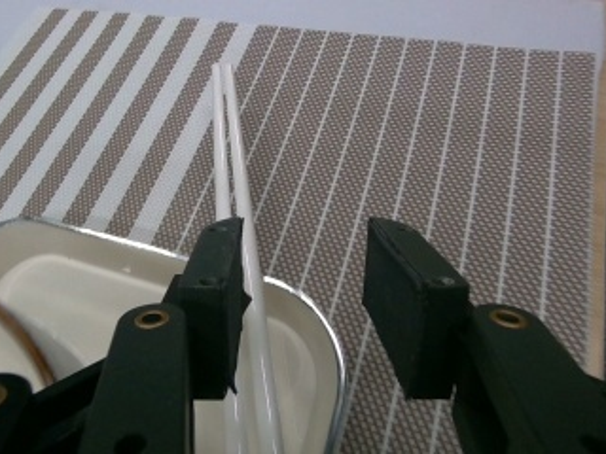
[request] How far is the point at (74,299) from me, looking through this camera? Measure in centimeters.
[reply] 15.0
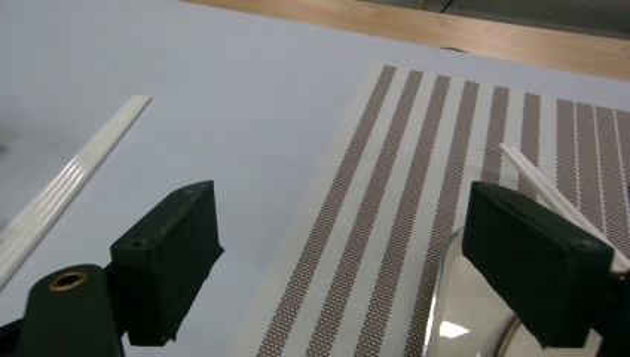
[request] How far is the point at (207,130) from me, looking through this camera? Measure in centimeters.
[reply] 25.2
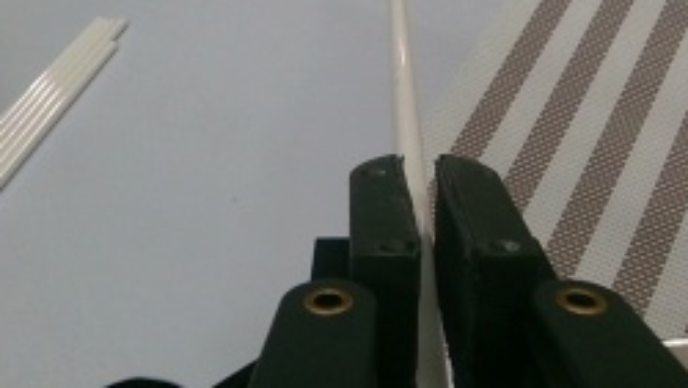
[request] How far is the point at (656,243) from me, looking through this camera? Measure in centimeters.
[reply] 18.2
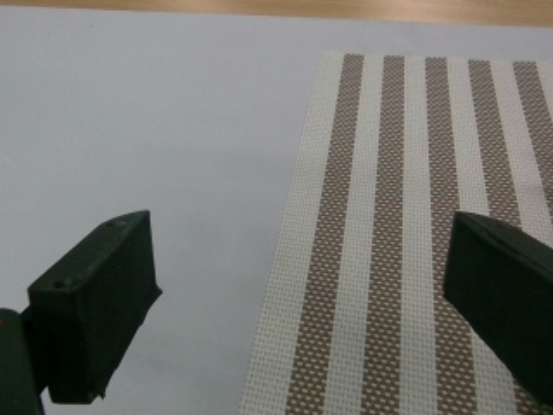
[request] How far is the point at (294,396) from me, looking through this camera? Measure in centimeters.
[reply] 11.8
